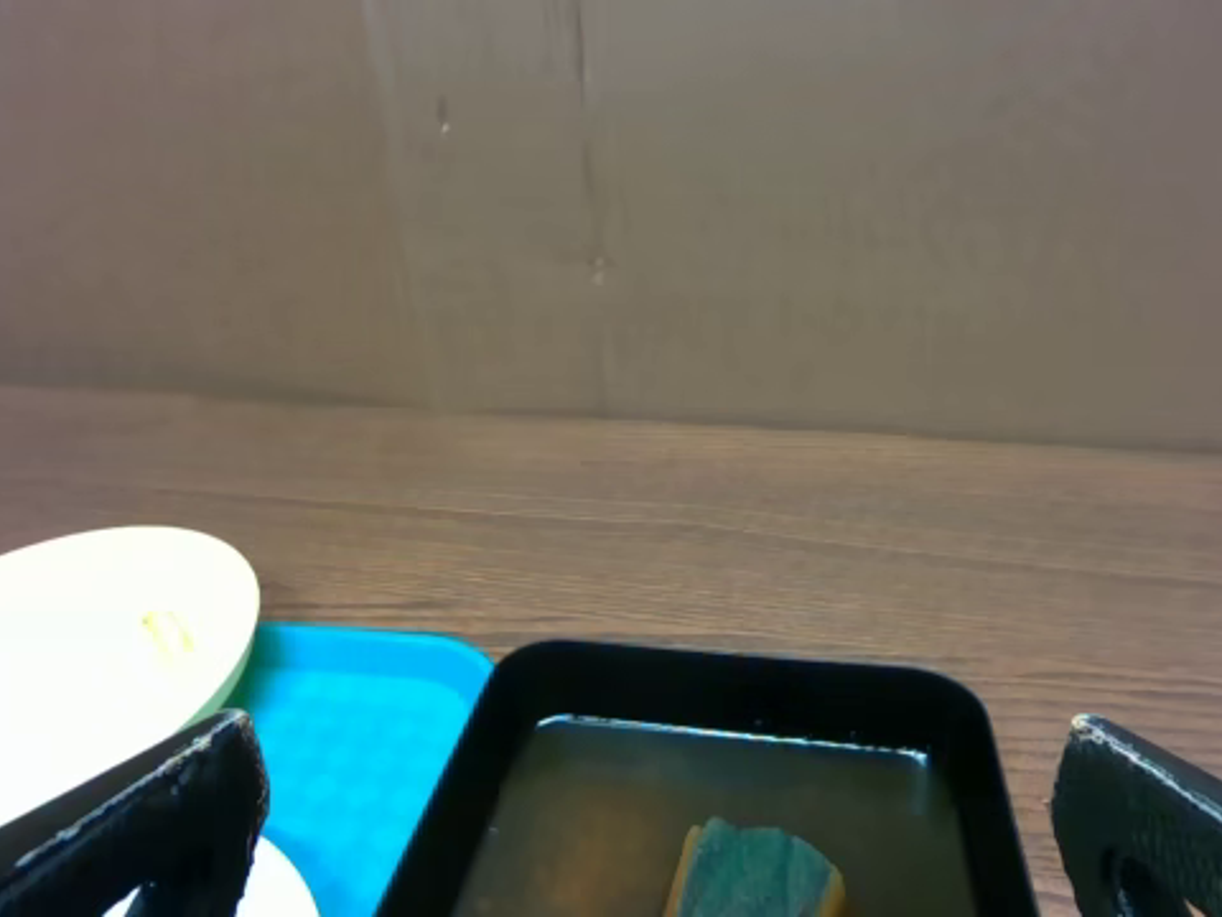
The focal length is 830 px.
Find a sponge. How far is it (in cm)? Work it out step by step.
Position in the image: (759, 864)
Opposite edges: (681, 867), (833, 867)
Span in the image = 833 − 681 = 152 px
Physical span ≈ 5.0 cm
Distance = focal length × physical span ÷ span in the image = 830 × 5.0 ÷ 152 = 27.3 cm
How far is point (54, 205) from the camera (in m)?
0.668
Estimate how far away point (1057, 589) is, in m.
0.425
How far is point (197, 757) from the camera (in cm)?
8.2
